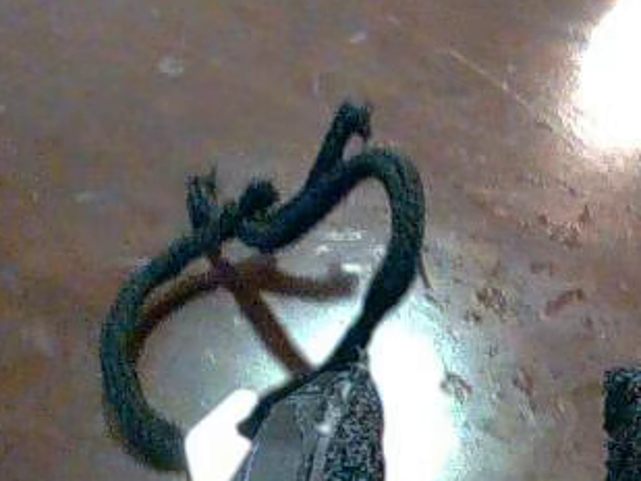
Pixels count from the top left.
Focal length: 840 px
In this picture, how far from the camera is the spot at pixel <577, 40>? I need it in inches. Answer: I'd estimate 7.8 inches.
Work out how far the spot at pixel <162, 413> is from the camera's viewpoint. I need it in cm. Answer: Looks like 13.4 centimeters.
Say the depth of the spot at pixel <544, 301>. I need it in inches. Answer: That's 5.9 inches.
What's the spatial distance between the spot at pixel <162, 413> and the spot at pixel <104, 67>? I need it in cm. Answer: Roughly 8.3 centimeters in a straight line.
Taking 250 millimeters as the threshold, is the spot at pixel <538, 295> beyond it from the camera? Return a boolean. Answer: False
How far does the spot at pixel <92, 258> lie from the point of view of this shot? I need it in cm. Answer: Roughly 15.2 centimeters.
